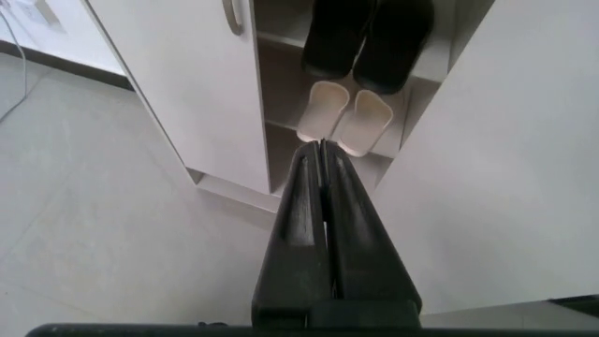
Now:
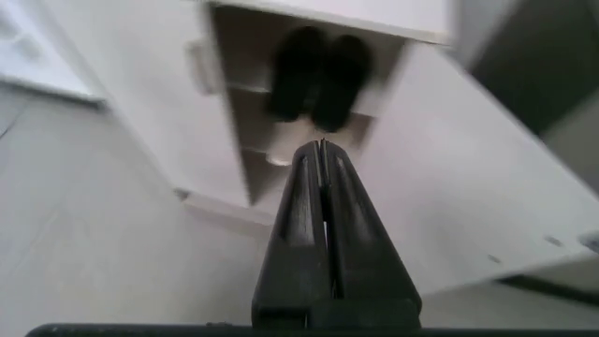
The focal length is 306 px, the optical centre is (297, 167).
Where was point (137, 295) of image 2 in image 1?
[142, 283]
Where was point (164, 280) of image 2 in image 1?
[172, 269]
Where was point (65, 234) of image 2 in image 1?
[72, 214]
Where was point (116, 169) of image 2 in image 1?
[130, 151]
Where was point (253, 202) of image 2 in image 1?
[272, 189]
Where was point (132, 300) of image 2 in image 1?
[137, 289]
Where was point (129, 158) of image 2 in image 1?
[144, 140]
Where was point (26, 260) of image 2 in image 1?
[30, 239]
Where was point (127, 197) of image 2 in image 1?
[139, 180]
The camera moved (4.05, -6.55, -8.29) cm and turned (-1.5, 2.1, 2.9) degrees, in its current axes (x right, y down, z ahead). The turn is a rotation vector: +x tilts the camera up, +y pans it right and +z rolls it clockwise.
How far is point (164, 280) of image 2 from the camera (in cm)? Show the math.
Same point in image 1: (172, 269)
Lens distortion: small
With the camera's turn undone = (172, 269) rotated by (1.5, -2.1, -2.9) degrees = (165, 268)
Parallax in y = 268 - 280 = -12 px
Pixels from centre = 268 - 167 = 101 px
Depth = (focal length · move down - pixels from centre · move ahead) / parallax = (306 · (-6.55) - 101 · (-8.29)) / (-12) = (-2004.3 - (-837.29)) / (-12) = -1167.01 / (-12) = 97.3 cm
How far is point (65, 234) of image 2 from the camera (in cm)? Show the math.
Same point in image 1: (72, 214)
Lens distortion: small
With the camera's turn undone = (72, 214) rotated by (1.5, -2.1, -2.9) degrees = (58, 219)
Parallax in y = 219 - 234 = -15 px
Pixels from centre = 219 - 167 = 52 px
Depth = (focal length · move down - pixels from centre · move ahead) / parallax = (306 · (-6.55) - 52 · (-8.29)) / (-15) = (-2004.3 - (-431.08)) / (-15) = -1573.22 / (-15) = 104.9 cm
